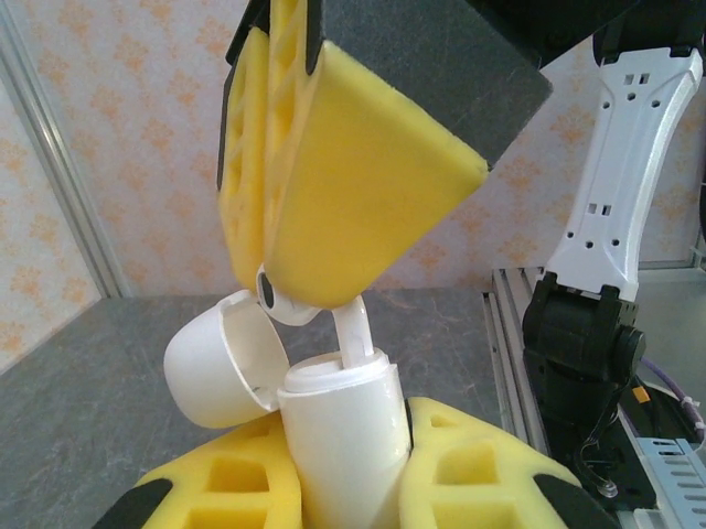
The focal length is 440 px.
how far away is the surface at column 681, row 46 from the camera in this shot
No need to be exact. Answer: 32 centimeters
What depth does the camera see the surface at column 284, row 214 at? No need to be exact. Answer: 7 centimeters
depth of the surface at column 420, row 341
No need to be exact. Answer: 57 centimeters
